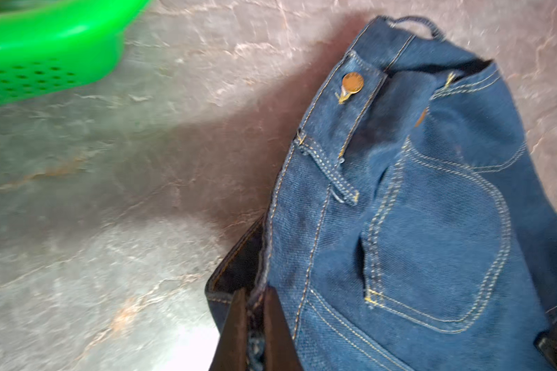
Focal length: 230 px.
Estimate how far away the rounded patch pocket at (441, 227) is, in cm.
18.4
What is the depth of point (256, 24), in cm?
21.3
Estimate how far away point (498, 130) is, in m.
0.226
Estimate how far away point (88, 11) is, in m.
0.082
